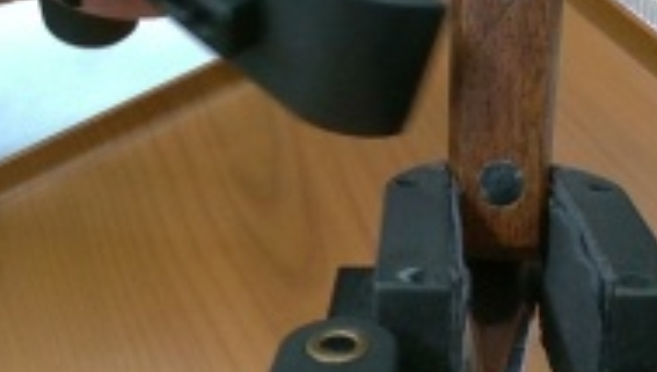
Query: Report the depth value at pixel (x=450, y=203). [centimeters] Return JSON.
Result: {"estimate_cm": 8.4}
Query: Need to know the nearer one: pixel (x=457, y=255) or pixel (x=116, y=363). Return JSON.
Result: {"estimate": "pixel (x=457, y=255)"}
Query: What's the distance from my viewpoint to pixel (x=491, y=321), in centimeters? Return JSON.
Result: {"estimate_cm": 9.0}
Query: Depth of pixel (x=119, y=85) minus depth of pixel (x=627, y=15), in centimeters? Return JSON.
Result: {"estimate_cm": 8.3}
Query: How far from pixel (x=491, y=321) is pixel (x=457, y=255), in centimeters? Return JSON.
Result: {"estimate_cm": 2.0}
